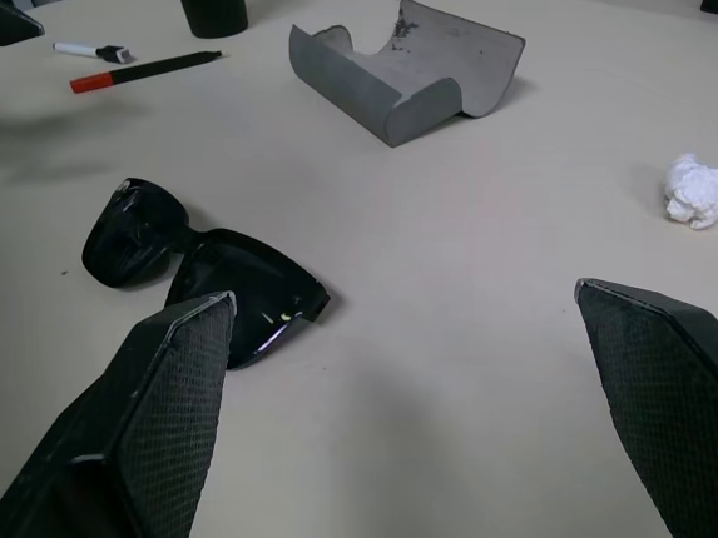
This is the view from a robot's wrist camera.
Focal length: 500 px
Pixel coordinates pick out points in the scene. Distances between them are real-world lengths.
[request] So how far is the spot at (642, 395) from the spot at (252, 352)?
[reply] 0.139m
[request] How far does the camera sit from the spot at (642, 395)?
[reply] 0.078m
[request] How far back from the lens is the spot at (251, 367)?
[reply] 0.197m
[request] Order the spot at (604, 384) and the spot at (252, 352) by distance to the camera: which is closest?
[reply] the spot at (604, 384)
